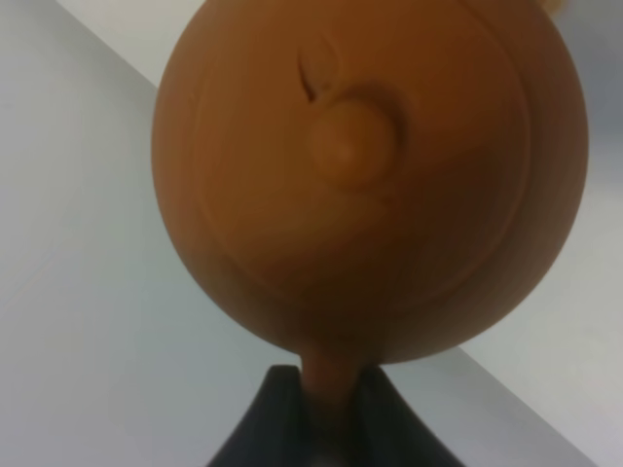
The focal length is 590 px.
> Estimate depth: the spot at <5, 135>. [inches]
16.2
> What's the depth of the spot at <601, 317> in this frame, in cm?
29.9
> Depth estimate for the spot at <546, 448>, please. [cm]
40.9
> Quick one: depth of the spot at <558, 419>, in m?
0.403
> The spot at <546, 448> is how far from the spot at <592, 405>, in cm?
6.4
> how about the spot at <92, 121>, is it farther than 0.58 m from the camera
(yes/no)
no
